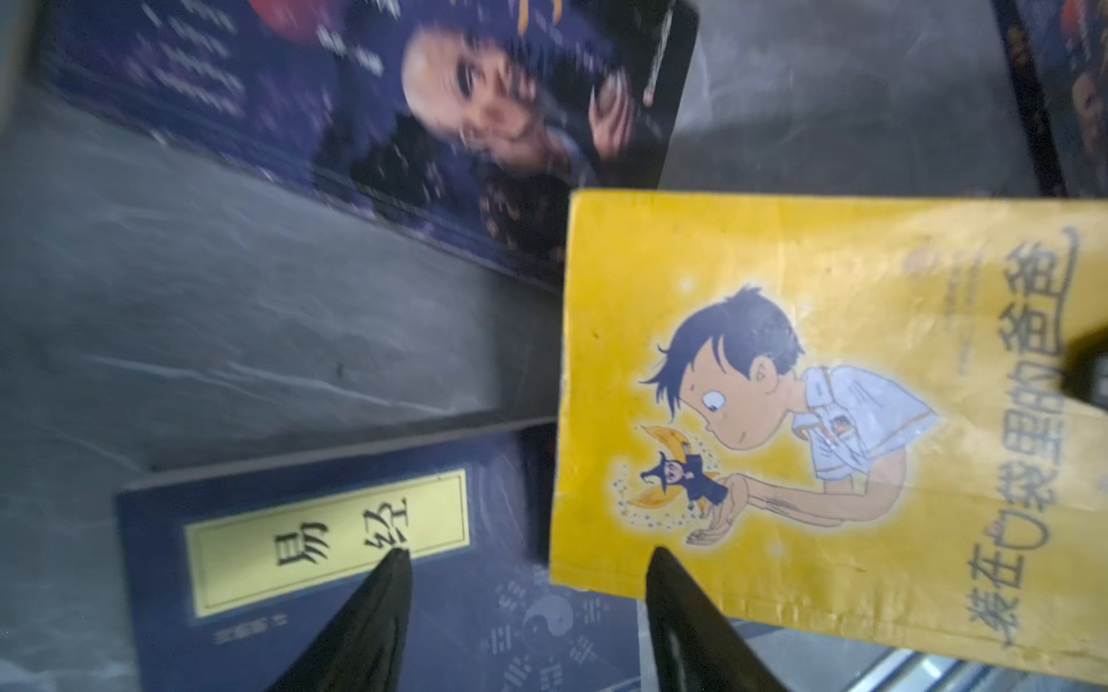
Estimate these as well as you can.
Tell me the move, in the camera's own directions (left/right, up/down, forward/back), that brings the yellow label seen at (274,551) to where the yellow book seen at (821,421) is. (in m)
0.185 right, then 0.044 up, then 0.009 back

If the gripper fingers can only open to 0.05 metres, is the yellow label narrow enough to fit between them?
yes

